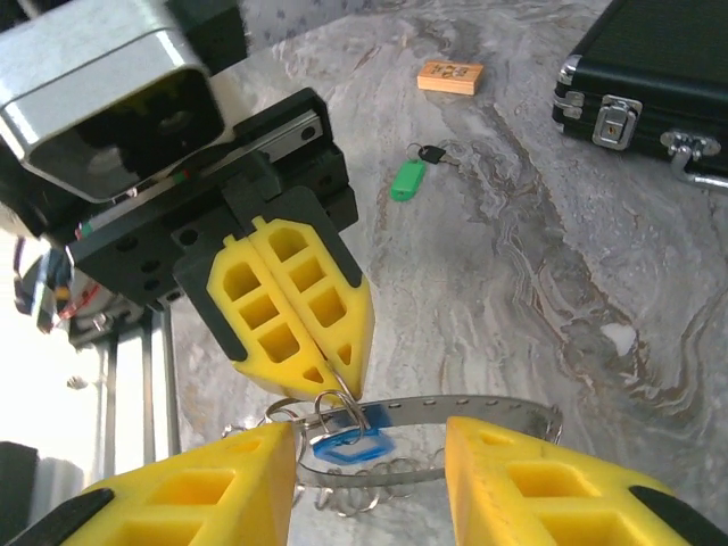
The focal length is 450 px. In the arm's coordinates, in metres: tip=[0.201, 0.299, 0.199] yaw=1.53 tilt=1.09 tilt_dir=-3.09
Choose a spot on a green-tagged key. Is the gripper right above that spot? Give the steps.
Green-tagged key: at (407, 179)
Spot straight below the gripper: (436, 538)
Gap right in the picture ≈ 0.005 m (as if seen from straight overhead; perspective puts the point's pixel left of the landing spot)
Gap up in the picture ≈ 0.268 m
Picture right, in the arm's axes = (cos(yaw), sin(yaw)) = (cos(1.53), sin(1.53)) = (0.041, 0.999)
Picture up, in the arm's axes = (-sin(yaw), cos(yaw)) = (-0.999, 0.041)
Move = gap right * picture right + gap up * picture up = 0.005 * (0.041, 0.999) + 0.268 * (-0.999, 0.041) = (-0.268, 0.016) m
Goal = tip + move = (0.201, 0.299) + (-0.268, 0.016) = (-0.067, 0.315) m
Length of the move = sqrt((-0.268)^2 + 0.016^2) = 0.268 m
Lined up (within 0.02 m)? 0.268 >= 0.02, so no
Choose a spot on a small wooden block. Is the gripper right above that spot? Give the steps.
Small wooden block: at (446, 76)
Spot straight below the gripper: (436, 538)
Gap right in the picture ≈ 0.054 m
Gap up in the picture ≈ 0.389 m
Picture right, in the arm's axes = (cos(yaw), sin(yaw)) = (cos(1.53), sin(1.53)) = (0.041, 0.999)
Picture up, in the arm's axes = (-sin(yaw), cos(yaw)) = (-0.999, 0.041)
Move = gap right * picture right + gap up * picture up = 0.054 * (0.041, 0.999) + 0.389 * (-0.999, 0.041) = (-0.386, 0.070) m
Goal = tip + move = (0.201, 0.299) + (-0.386, 0.070) = (-0.185, 0.369) m
Length of the move = sqrt((-0.386)^2 + 0.070^2) = 0.392 m
Lined up (within 0.02 m)? 0.392 >= 0.02, so no
